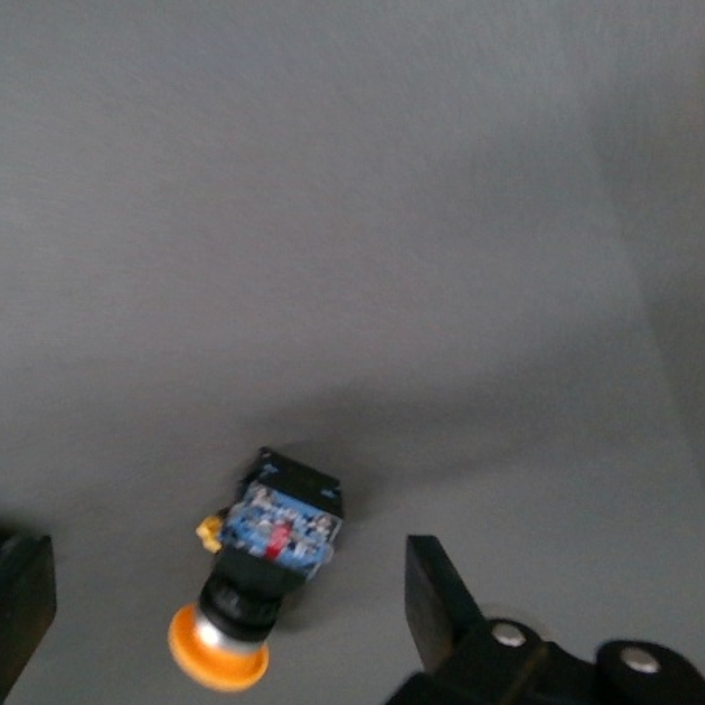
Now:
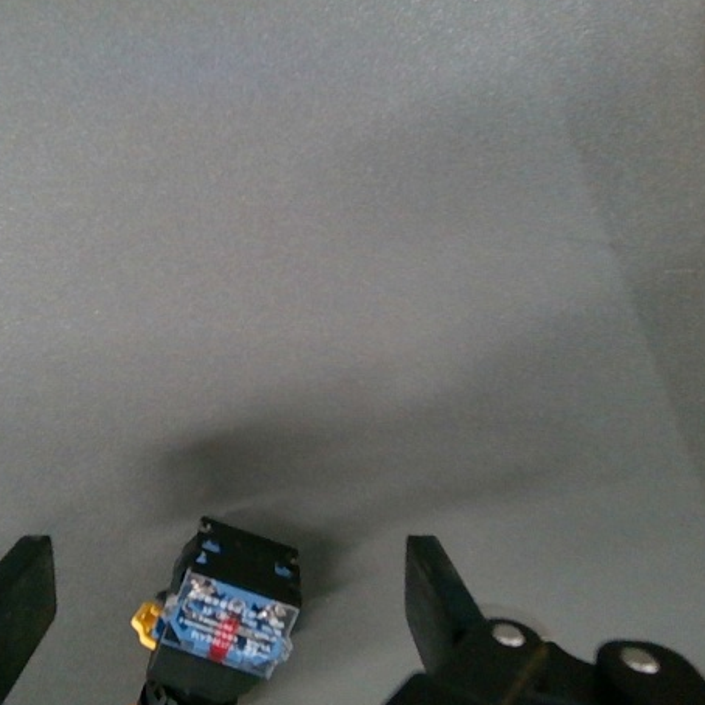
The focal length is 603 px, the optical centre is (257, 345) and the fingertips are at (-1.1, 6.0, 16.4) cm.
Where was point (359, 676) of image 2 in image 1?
[382, 610]
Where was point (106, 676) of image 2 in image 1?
[170, 578]
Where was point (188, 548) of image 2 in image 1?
[251, 469]
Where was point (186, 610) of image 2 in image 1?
[248, 515]
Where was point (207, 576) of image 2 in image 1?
[269, 487]
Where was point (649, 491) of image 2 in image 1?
[651, 473]
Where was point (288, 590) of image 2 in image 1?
[333, 506]
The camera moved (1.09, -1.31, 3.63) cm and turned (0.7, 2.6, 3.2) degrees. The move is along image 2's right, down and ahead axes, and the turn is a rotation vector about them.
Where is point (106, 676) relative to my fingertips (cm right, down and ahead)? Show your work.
Match in image 1: (170, 578)
Lens distortion: small
Without the rotation = (170, 578) rotated by (-0.7, -2.6, -3.2) degrees = (155, 594)
Disparity in y = 594 − 676 = -82 px
Pixels from centre = 594 − 345 = 249 px
Depth = (focal length × move down − pixels from centre × move ahead) ÷ disparity = (603 × (-1.31) − 249 × 3.63) ÷ (-82) = (-789.93 − 903.87) ÷ (-82) = -1693.8 ÷ (-82) = 20.7 cm
Right of the camera = (x − centre x) × depth ÷ focal length = (106 − 257) × 20.7 ÷ 603 = -5.2 cm
Down from the camera = (y − centre y) × depth ÷ focal length = (676 − 345) × 20.7 ÷ 603 = 11.4 cm
Offset = (right, down, depth) − fingertips = (-5.2, 11.4, 20.7) − (-1.1, 6.0, 16.4) = (-4.1, 5.4, 4.3) cm
Would the fingertips close on that exact spot? no
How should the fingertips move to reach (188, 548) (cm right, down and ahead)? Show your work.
Match in image 1: (251, 469)
Lens distortion: small
Without the rotation = (251, 469) rotated by (-0.7, -2.6, -3.2) degrees = (231, 478)
Disparity in y = 478 − 548 = -70 px
Pixels from centre = 478 − 345 = 133 px
Depth = (focal length × move down − pixels from centre × move ahead) ÷ disparity = (603 × (-1.31) − 133 × 3.63) ÷ (-70) = (-789.93 − 482.79) ÷ (-70) = -1272.72 ÷ (-70) = 18.2 cm
Right of the camera = (x − centre x) × depth ÷ focal length = (188 − 257) × 18.2 ÷ 603 = -2.1 cm
Down from the camera = (y − centre y) × depth ÷ focal length = (548 − 345) × 18.2 ÷ 603 = 6.1 cm
Offset = (right, down, depth) − fingertips = (-2.1, 6.1, 18.2) − (-1.1, 6.0, 16.4) = (-1.0, 0.1, 1.8) cm
Would the fingertips close on that exact spot? no
